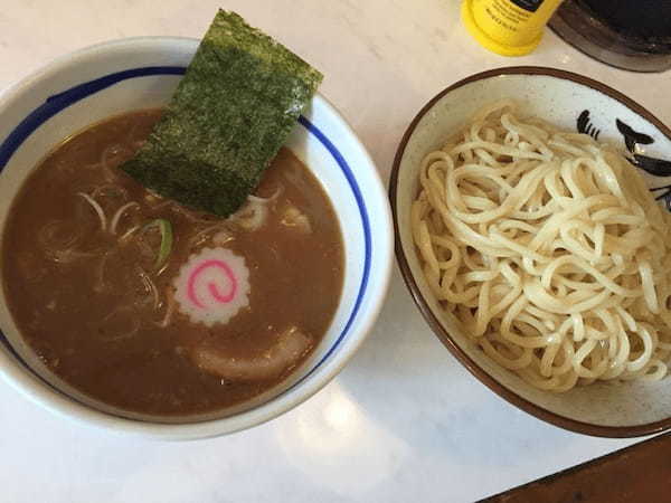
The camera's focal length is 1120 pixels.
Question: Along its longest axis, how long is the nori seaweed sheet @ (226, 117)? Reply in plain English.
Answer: Measured along its longest side, the nori seaweed sheet @ (226, 117) is about 8.8 cm.

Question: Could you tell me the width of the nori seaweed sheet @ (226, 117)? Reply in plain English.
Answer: The breadth of the nori seaweed sheet @ (226, 117) is about 5.5 cm.

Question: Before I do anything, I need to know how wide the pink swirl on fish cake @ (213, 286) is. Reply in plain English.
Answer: The span of the pink swirl on fish cake @ (213, 286) from edge to edge is 3.6 cm.

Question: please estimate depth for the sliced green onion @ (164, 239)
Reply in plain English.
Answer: The estimated depth of the sliced green onion @ (164, 239) from the camera is 51.7 cm.

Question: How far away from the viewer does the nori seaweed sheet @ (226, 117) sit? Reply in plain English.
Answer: Seen from the camera, the nori seaweed sheet @ (226, 117) lies at a depth of 52.8 cm.

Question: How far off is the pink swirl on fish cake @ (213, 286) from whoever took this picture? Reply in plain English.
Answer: From the look of it, the pink swirl on fish cake @ (213, 286) is 51.8 cm from the camera.

